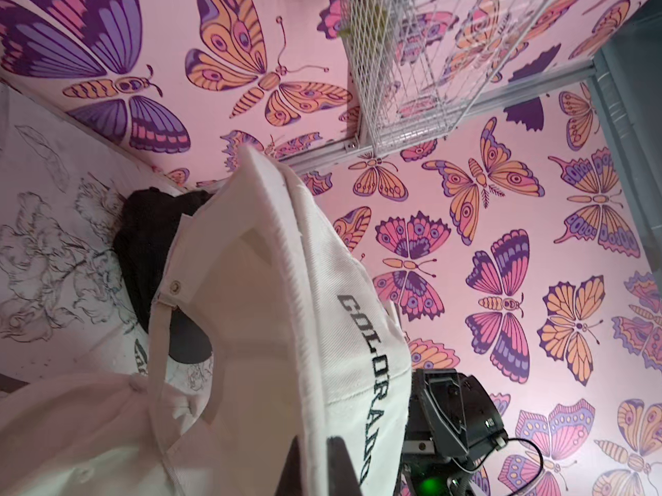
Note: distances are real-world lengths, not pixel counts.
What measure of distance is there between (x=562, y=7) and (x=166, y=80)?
2.070ft

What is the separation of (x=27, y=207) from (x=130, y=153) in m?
0.282

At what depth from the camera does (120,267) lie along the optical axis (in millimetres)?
411

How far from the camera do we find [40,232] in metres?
0.307

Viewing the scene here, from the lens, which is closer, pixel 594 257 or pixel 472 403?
pixel 472 403

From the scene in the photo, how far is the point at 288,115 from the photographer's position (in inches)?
24.78

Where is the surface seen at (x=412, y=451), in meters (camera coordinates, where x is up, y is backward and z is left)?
(-0.169, -0.303, -0.071)

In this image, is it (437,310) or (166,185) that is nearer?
(166,185)

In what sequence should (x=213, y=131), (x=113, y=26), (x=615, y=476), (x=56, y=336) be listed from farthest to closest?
(x=615, y=476) → (x=213, y=131) → (x=113, y=26) → (x=56, y=336)

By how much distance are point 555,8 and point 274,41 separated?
0.474m

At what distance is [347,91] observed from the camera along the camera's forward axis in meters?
0.622

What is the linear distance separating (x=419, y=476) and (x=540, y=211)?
0.657 metres

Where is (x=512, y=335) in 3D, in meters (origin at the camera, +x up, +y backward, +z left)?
(-0.184, -0.783, -0.404)

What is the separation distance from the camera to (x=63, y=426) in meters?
0.188

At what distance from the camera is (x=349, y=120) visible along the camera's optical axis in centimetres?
72.9

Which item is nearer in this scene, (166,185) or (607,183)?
(166,185)

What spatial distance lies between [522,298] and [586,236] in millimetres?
197

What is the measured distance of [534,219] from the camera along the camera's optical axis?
807 mm

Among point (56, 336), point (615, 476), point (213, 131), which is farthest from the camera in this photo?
point (615, 476)

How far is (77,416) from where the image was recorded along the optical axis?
196mm

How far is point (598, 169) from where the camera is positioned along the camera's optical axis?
81.2cm

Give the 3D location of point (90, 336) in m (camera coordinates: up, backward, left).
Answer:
(-0.082, -0.330, 0.236)

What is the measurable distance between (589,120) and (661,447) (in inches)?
26.89
